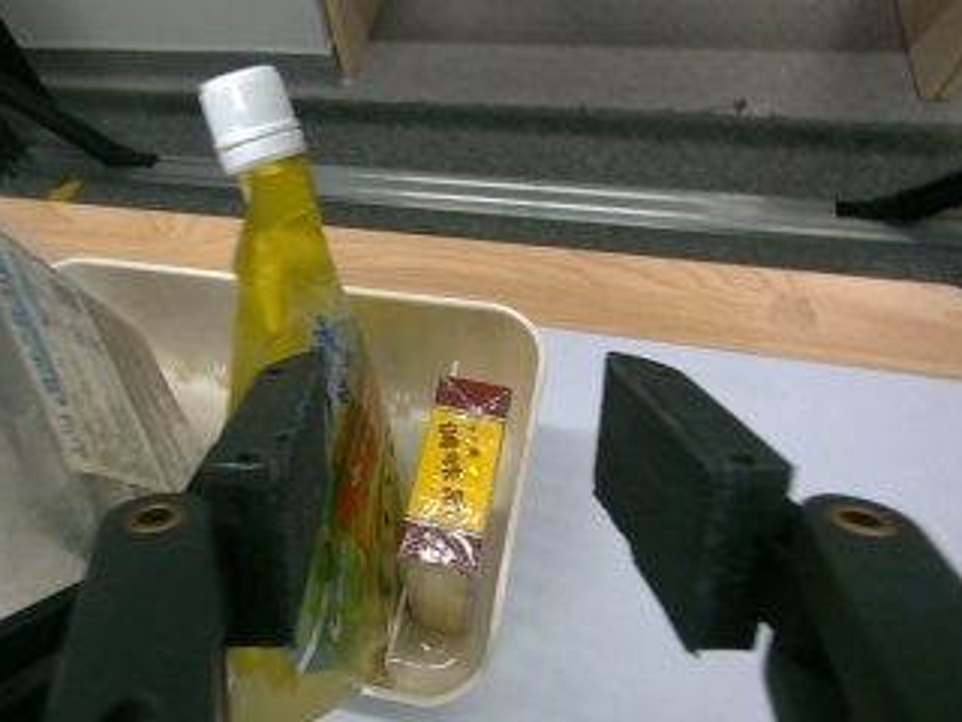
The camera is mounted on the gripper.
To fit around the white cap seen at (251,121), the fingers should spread 1.9 centimetres.
